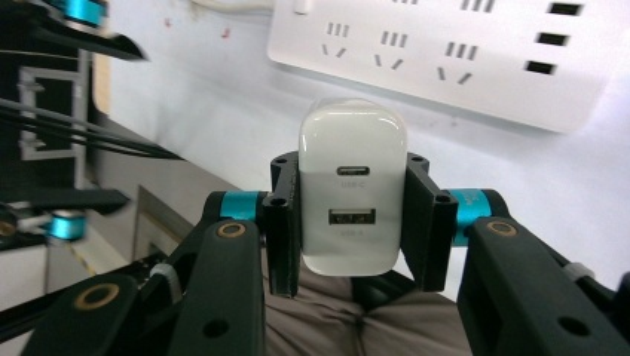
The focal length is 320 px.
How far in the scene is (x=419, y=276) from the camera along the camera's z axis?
89 millimetres

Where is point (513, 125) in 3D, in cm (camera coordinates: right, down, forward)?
(12.3, -3.2, 19.9)

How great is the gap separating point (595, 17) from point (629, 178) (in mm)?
88

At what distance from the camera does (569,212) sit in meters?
0.190

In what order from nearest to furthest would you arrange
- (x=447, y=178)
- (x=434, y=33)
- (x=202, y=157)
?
(x=434, y=33) < (x=447, y=178) < (x=202, y=157)

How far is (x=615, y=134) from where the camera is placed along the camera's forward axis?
0.571 ft

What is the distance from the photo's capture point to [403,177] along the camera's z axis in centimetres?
9.8

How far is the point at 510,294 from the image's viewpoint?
0.055m

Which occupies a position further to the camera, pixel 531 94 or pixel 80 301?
pixel 531 94

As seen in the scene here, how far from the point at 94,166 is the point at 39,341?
2.273 metres

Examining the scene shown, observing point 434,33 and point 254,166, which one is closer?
point 434,33

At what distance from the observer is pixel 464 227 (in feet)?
0.280

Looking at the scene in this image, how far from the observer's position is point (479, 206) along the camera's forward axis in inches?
3.41

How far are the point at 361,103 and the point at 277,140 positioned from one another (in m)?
0.211

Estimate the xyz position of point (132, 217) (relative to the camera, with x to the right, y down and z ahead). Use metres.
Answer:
(-0.994, 0.219, 1.758)

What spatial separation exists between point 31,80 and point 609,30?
7.181 ft

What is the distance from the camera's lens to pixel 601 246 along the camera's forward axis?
18.4 cm

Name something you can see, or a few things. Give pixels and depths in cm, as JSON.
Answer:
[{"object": "power strip", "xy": [459, 57], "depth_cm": 18.4}, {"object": "charger", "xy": [354, 196], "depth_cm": 9.9}]
